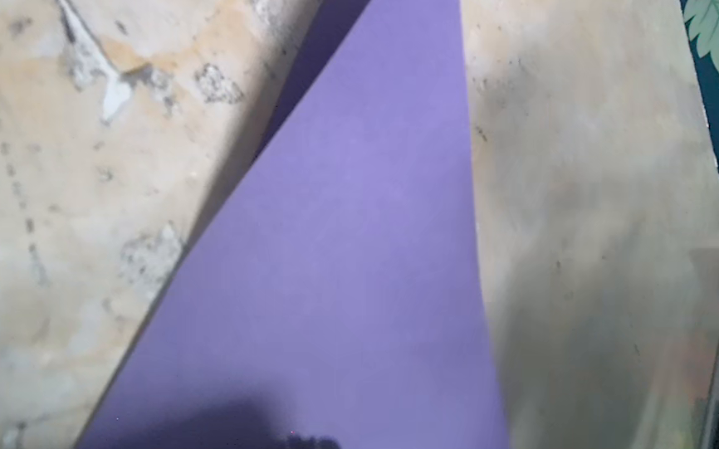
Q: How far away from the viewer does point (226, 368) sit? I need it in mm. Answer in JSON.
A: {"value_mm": 95}
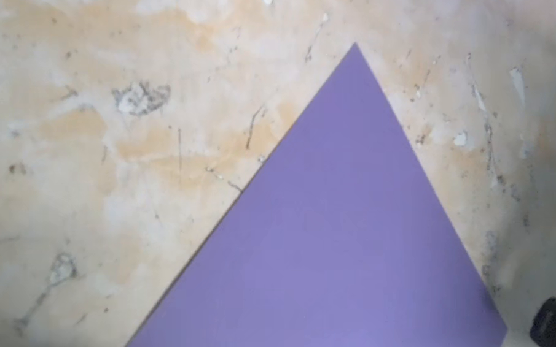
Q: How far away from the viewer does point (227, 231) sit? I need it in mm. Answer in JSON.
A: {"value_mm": 110}
